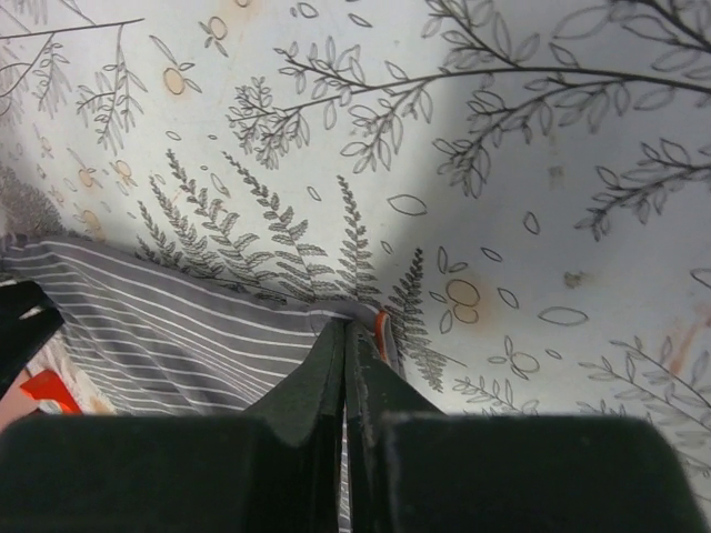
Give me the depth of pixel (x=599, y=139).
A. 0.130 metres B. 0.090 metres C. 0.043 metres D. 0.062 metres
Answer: B
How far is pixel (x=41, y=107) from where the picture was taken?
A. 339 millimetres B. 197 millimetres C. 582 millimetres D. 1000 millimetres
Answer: B
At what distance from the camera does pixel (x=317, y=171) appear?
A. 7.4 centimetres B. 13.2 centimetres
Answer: B
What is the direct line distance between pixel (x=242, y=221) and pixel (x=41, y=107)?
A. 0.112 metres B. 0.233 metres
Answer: A
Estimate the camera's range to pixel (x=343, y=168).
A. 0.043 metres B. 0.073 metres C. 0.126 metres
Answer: C
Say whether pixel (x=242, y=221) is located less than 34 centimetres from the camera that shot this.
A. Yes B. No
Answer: A
